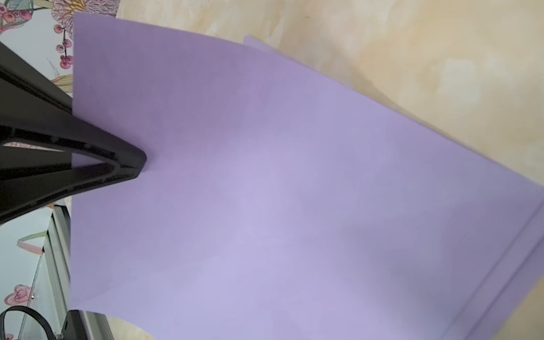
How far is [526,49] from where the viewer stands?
12.1 centimetres

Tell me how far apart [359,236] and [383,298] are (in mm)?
26

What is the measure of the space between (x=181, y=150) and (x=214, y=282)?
0.250 feet

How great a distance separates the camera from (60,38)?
49.2 cm

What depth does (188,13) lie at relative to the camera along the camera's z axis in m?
0.32

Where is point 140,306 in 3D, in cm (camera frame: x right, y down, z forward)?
(-8.3, 8.1, 21.6)

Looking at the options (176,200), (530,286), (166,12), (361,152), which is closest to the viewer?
(530,286)

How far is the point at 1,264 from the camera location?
0.54 metres

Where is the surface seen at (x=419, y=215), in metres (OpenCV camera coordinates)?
(0.058, 0.017, 0.134)

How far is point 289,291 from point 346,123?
0.267 feet

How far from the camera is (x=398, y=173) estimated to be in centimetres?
14.4

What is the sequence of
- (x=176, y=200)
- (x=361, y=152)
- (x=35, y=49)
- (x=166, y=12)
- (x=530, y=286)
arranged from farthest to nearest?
(x=35, y=49) > (x=166, y=12) > (x=176, y=200) > (x=361, y=152) > (x=530, y=286)

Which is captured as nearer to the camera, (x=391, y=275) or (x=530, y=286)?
(x=530, y=286)

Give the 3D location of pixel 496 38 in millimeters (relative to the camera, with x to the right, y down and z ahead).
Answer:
(82, -44, 129)

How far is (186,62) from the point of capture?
0.17 meters

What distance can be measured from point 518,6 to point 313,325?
5.59 inches

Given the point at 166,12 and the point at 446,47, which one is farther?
the point at 166,12

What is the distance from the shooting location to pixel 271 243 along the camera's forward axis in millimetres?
183

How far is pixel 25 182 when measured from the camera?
0.14 meters

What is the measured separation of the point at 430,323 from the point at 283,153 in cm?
10.3

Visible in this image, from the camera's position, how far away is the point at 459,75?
13.5 cm

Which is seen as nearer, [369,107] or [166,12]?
[369,107]

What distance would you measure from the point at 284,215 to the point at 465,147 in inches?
3.50
